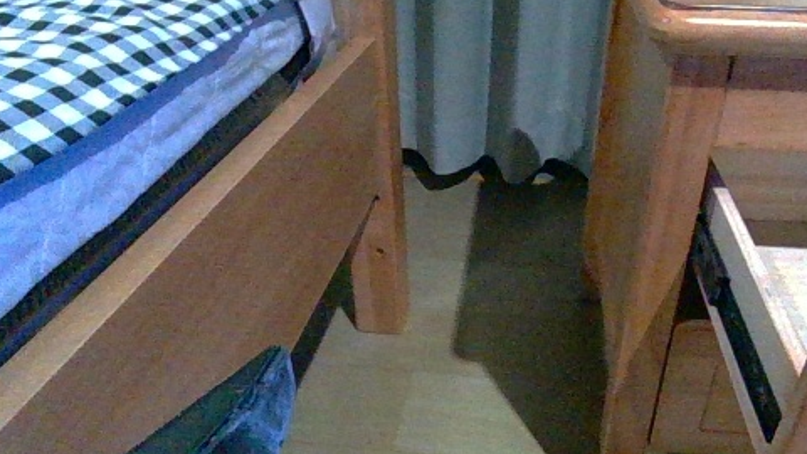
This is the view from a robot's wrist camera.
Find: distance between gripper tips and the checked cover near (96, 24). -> About 33.1 centimeters.
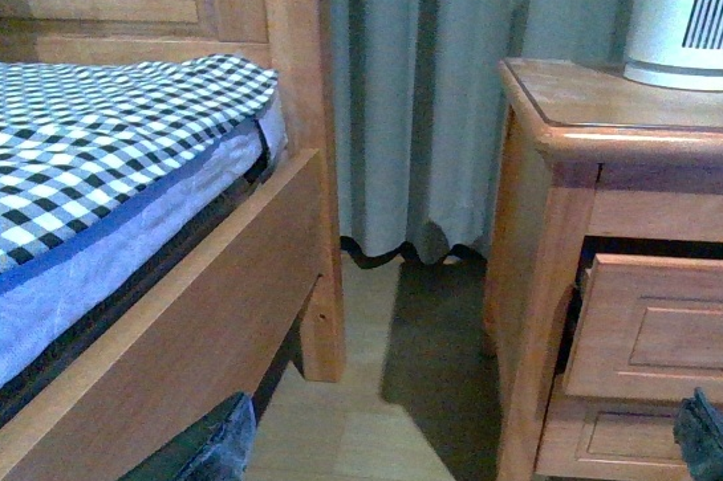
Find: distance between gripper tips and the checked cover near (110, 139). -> About 32.7 centimeters.
